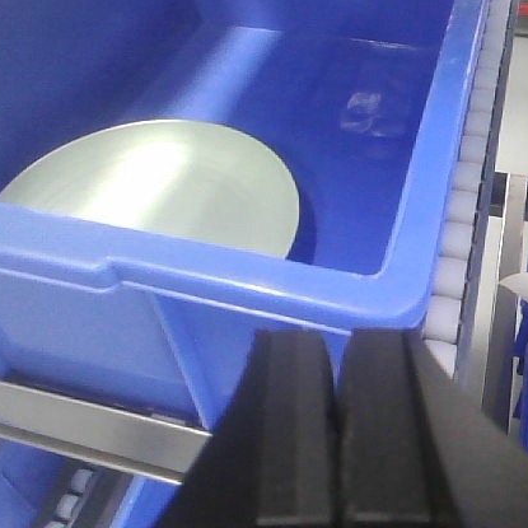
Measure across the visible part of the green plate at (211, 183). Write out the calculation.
Real span ~ 19.9 cm
Edge pixels: (51, 152), (299, 201)
Span in the image = sqrt((299 - 51)**2 + (201 - 152)**2) = 253 px
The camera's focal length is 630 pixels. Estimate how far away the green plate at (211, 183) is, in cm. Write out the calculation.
Depth = focal length * real span / span in the image = 630 * 19.9 / 253 = 49.6 cm
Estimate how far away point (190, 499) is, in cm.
7.2
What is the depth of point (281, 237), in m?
0.44
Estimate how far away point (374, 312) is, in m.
0.22
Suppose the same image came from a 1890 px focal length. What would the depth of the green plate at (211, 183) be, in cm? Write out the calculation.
Depth = focal length * real span / span in the image = 1890 * 19.9 / 253 = 148.7 cm
